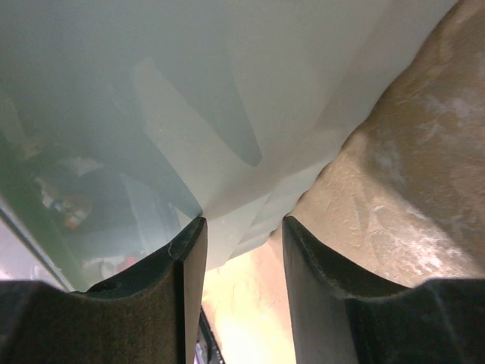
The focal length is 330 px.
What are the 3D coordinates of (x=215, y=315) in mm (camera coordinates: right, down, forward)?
(-42, 209, 511)

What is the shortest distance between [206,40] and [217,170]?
2.23 inches

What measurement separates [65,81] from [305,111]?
0.080 meters

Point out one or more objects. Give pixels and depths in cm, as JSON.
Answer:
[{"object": "box wall", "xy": [64, 205], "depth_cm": 10.3}]

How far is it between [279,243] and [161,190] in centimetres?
15.5

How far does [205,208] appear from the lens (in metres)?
0.149

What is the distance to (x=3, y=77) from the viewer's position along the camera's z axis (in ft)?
0.216

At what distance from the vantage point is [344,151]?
169 mm

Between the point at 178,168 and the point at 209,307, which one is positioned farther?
the point at 209,307

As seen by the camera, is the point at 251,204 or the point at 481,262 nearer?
the point at 481,262

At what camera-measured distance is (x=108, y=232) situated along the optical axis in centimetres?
12.6

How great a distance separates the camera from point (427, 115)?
0.123 meters

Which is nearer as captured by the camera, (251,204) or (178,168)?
(178,168)

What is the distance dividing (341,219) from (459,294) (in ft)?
0.499

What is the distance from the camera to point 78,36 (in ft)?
0.217

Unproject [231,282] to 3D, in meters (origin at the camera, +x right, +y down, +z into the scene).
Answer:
(-0.014, 0.123, 0.400)

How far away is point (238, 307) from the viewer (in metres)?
0.394

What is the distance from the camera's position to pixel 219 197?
148 millimetres
